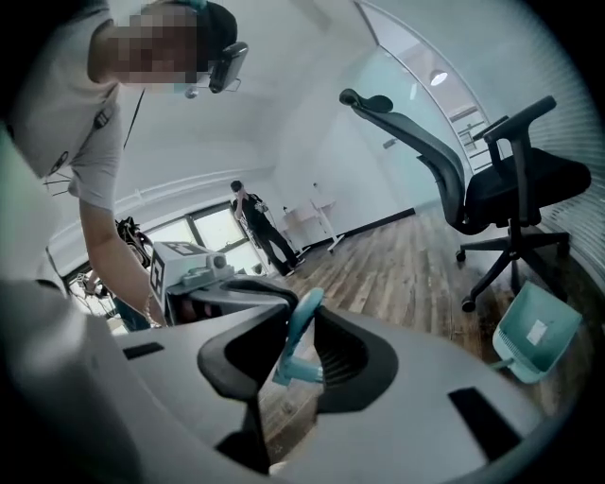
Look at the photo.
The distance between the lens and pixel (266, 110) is 250 cm.
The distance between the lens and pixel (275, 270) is 288 cm.
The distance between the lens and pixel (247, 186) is 292 cm.
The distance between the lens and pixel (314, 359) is 60 cm.
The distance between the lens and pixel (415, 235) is 117 cm.
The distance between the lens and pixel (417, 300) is 58 cm.
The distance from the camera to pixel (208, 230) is 250 cm.
